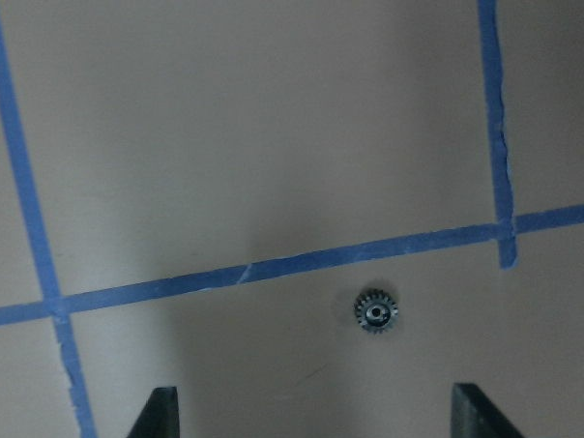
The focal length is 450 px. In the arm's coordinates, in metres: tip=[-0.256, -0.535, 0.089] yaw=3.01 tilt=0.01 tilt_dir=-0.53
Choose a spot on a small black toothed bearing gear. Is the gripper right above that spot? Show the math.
Small black toothed bearing gear: pixel (376, 311)
Where the gripper would land: (302, 322)
Error right in the picture ≈ 0.040 m
Error up in the picture ≈ 0.006 m
Picture right, in the arm's axes = (cos(yaw), sin(yaw)) = (cos(3.01), sin(3.01)) = (-0.991, 0.131)
Picture up, in the arm's axes = (-sin(yaw), cos(yaw)) = (-0.131, -0.991)
Move = error right × picture right + error up × picture up = 0.040 × (-0.991, 0.131) + 0.006 × (-0.131, -0.991) = (-0.040, -0.001) m
Goal = tip + move = (-0.256, -0.535) + (-0.040, -0.001) = (-0.296, -0.536) m
Length of the move = √((-0.040)² + (-0.001)²) = 0.040 m
Lined up (within 0.02 m)? 0.040 ≥ 0.02, so no
